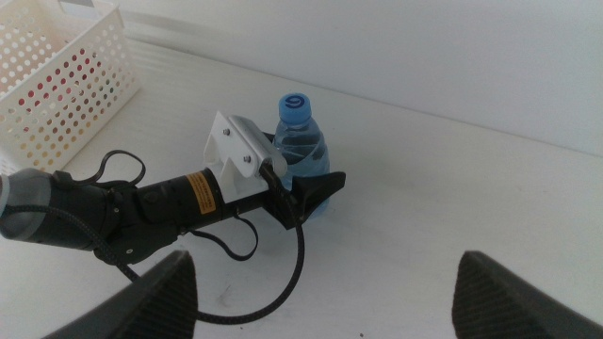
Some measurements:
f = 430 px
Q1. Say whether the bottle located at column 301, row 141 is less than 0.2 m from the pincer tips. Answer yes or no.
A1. no

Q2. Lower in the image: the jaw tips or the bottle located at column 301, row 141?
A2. the jaw tips

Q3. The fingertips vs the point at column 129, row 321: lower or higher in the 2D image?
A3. higher

